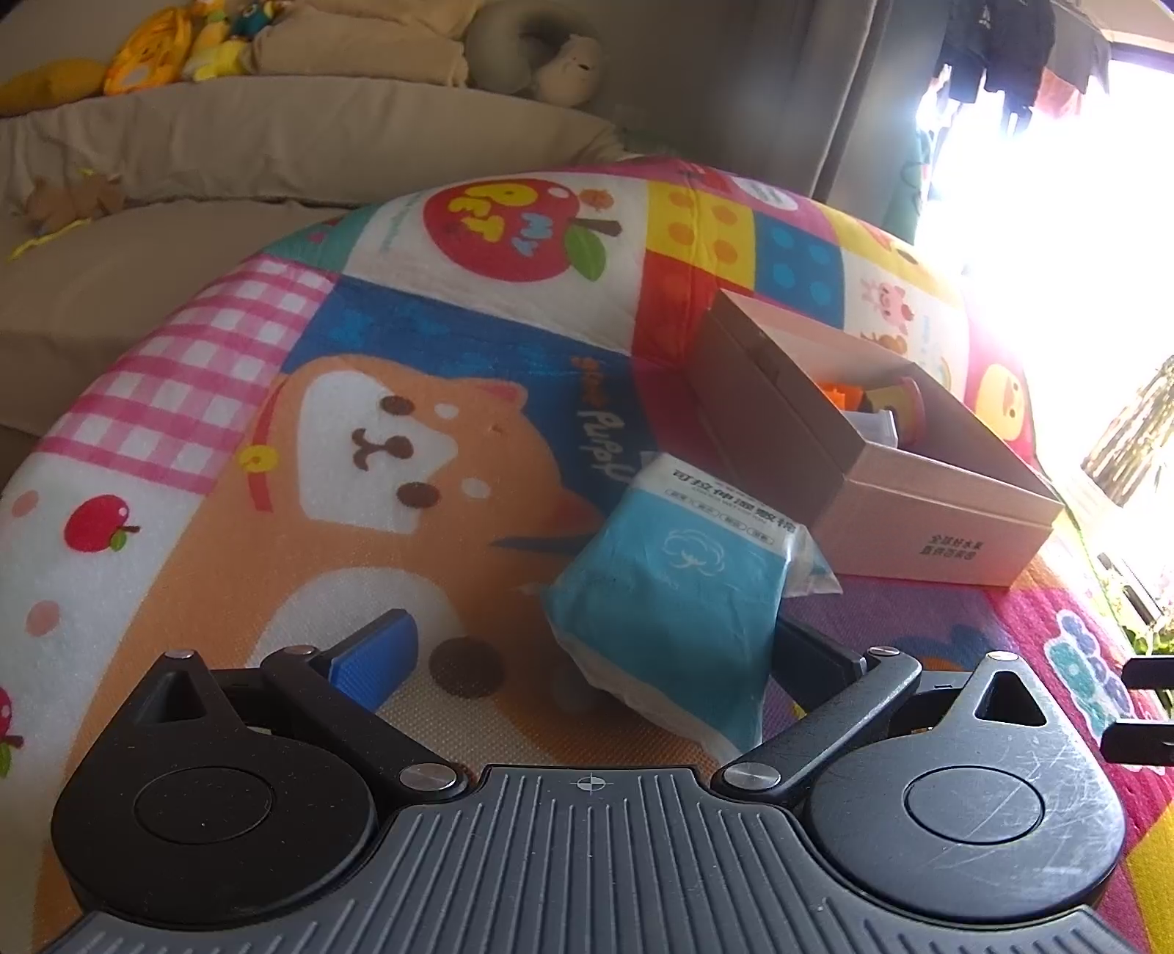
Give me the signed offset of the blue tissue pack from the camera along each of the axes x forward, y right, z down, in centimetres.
(14.2, 2.5, 2.7)
